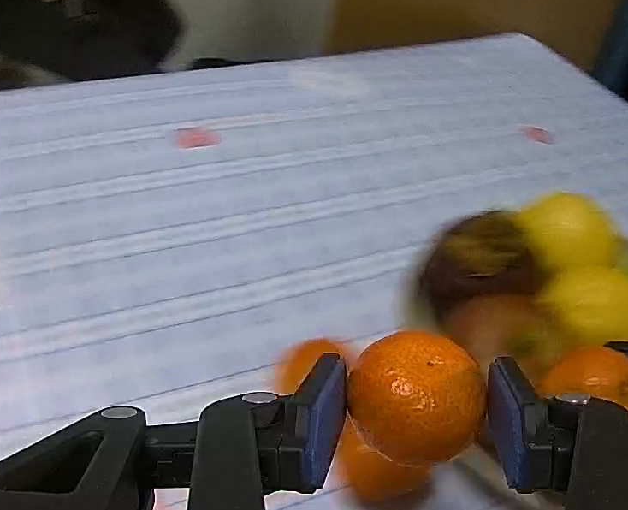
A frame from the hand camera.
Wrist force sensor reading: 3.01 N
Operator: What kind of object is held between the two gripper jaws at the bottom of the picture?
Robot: An orange citrus fruit
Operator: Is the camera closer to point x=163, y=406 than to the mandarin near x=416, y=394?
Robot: no
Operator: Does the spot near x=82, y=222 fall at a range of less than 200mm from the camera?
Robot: no
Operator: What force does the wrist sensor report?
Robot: 3.01 N
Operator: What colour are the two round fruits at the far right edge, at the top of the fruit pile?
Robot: They are yellow.
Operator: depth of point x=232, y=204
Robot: roughly 362mm
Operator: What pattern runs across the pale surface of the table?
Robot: It has a pattern of stripes running across it.
